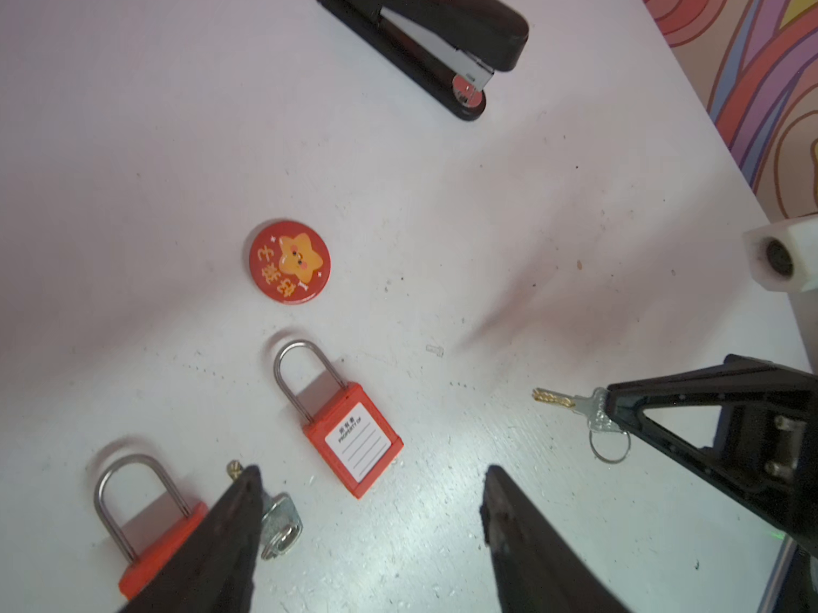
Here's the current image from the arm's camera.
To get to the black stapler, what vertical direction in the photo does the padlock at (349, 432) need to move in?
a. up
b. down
a.
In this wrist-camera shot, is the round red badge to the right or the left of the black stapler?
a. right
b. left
b.
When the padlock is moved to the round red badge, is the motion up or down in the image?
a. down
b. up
b.
